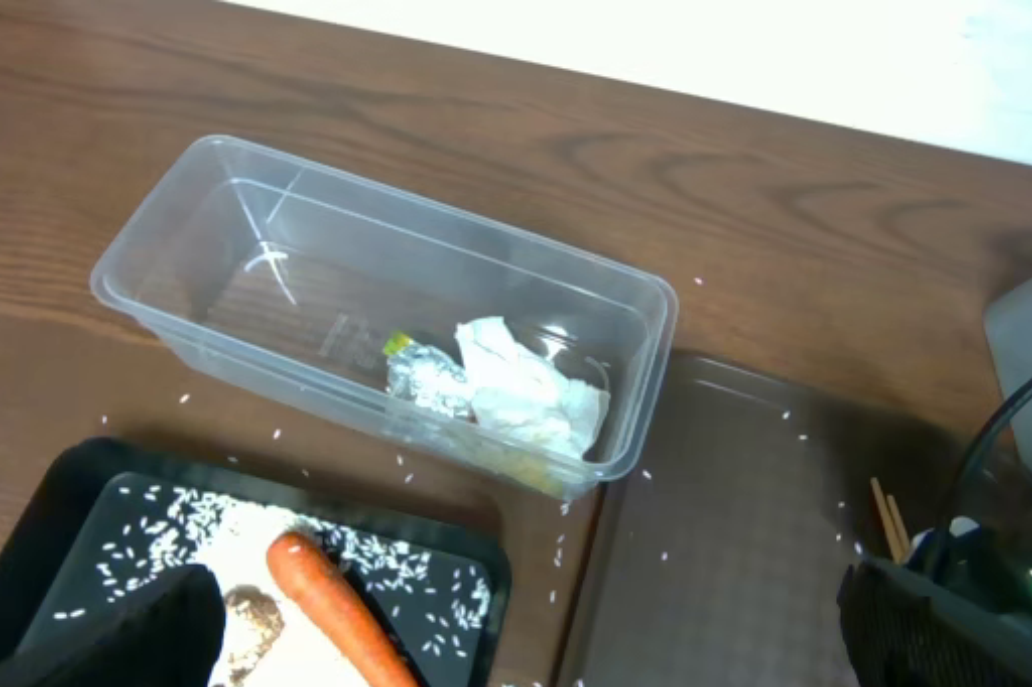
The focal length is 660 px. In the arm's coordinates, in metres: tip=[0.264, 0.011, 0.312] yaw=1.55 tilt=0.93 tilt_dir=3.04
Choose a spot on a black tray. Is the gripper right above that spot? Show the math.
Black tray: at (39, 583)
Spot straight below the gripper: (469, 670)
Error right in the image: about -0.248 m
Error up in the image: about 0.040 m
Image right, in the arm's axes = (cos(yaw), sin(yaw)) = (cos(1.55), sin(1.55)) = (0.021, 1.000)
Image up, in the arm's axes = (-sin(yaw), cos(yaw)) = (-1.000, 0.021)
Move = error right * image right + error up * image up = -0.248 * (0.021, 1.000) + 0.040 * (-1.000, 0.021) = (-0.045, -0.247) m
Goal = tip + move = (0.264, 0.011) + (-0.045, -0.247) = (0.219, -0.236) m
Length of the move = sqrt((-0.045)^2 + (-0.247)^2) = 0.251 m
Lined up (within 0.02 m)? 0.251 >= 0.02, so no
